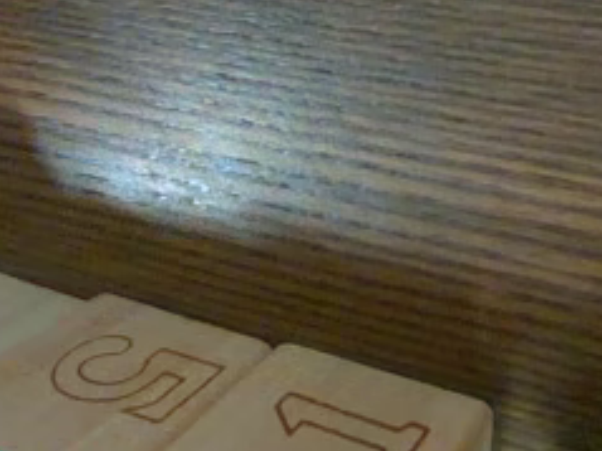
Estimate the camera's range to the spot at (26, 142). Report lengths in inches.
4.8 inches

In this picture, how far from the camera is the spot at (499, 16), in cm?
7.6 centimetres

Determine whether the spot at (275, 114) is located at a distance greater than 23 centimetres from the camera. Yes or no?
No

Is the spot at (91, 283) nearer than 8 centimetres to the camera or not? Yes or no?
No

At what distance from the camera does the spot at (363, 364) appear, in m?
0.104 metres

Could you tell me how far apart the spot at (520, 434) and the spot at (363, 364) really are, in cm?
2.2 centimetres

